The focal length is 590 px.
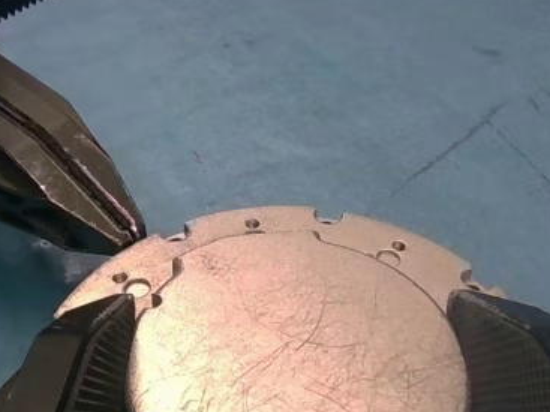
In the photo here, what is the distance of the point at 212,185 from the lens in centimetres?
20.3

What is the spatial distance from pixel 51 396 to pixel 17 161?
70mm

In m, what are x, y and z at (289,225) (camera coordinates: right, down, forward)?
(0.003, 0.004, 0.126)

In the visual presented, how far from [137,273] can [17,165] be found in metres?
0.04

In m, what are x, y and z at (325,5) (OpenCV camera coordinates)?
(0.025, -0.102, 0.312)

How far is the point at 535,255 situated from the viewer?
182 millimetres

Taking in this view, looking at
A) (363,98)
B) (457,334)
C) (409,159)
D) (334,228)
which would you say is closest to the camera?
(457,334)

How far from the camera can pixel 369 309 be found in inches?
4.04

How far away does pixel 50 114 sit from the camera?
0.14 meters

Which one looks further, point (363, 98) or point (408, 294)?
point (363, 98)

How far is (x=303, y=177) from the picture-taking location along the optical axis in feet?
0.68

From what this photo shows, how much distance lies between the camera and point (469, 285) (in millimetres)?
116

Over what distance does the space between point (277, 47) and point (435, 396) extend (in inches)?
8.32

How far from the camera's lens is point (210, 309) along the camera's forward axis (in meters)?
0.10

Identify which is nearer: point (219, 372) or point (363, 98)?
point (219, 372)

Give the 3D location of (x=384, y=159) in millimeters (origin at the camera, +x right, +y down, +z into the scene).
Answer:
(39, -16, 217)

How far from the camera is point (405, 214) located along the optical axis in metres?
0.20

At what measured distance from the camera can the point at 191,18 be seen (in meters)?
0.29

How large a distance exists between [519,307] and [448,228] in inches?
3.95

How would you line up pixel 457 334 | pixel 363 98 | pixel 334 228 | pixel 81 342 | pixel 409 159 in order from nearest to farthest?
1. pixel 81 342
2. pixel 457 334
3. pixel 334 228
4. pixel 409 159
5. pixel 363 98

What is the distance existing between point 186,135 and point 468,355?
0.15 metres

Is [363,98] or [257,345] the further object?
[363,98]
